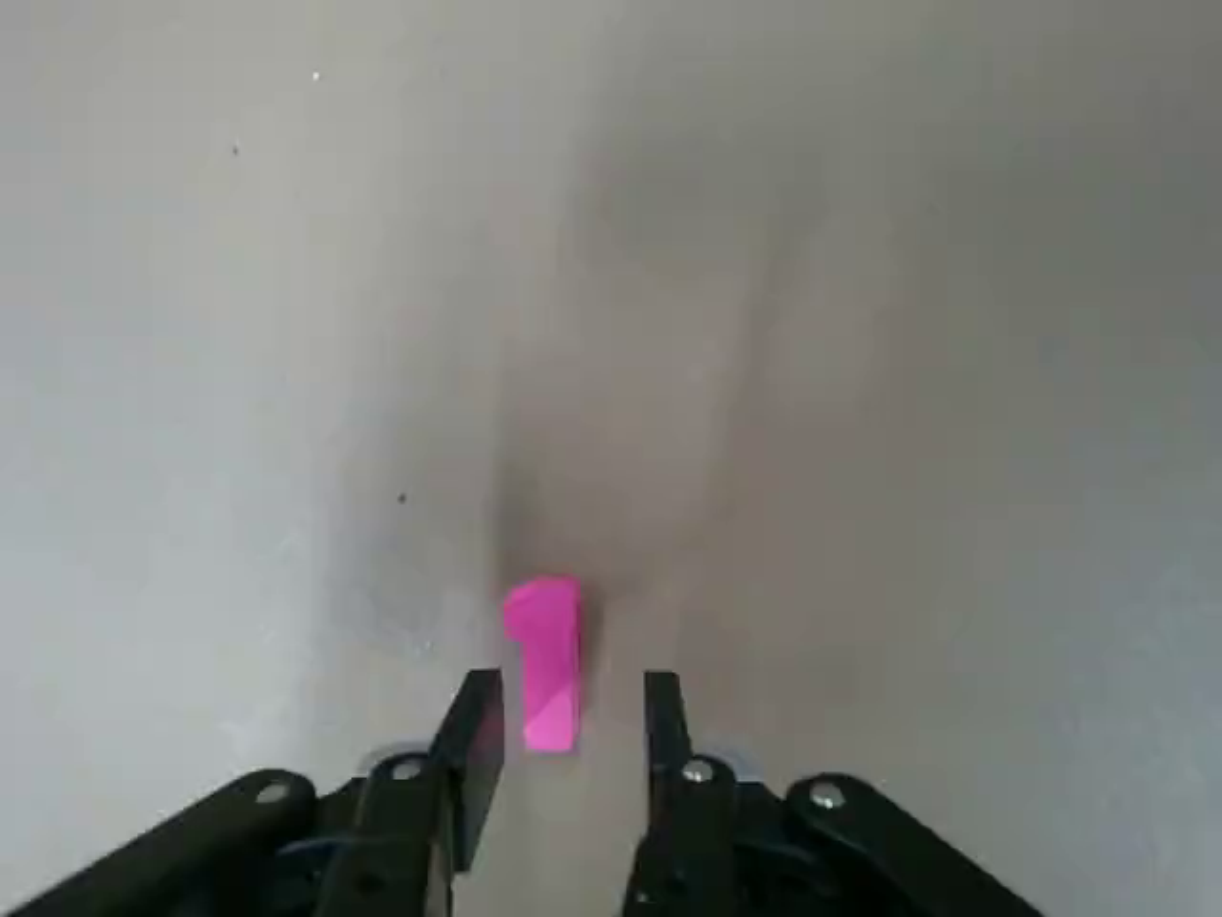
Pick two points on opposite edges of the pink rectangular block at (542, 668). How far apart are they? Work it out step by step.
Physical size ≈ 3.9 cm
Endpoints: (542, 579), (542, 751)
Apparent size = 751 − 579 = 172 px
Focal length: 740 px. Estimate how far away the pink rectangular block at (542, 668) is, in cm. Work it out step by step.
Distance = focal length × physical size / apparent size = 740 × 3.9 / 172 = 16.8 cm
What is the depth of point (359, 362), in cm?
17.0
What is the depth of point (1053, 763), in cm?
17.2
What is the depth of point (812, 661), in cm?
17.3
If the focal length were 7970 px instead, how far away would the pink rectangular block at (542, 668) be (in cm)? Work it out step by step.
Distance = focal length × physical size / apparent size = 7970 × 3.9 / 172 = 180.7 cm
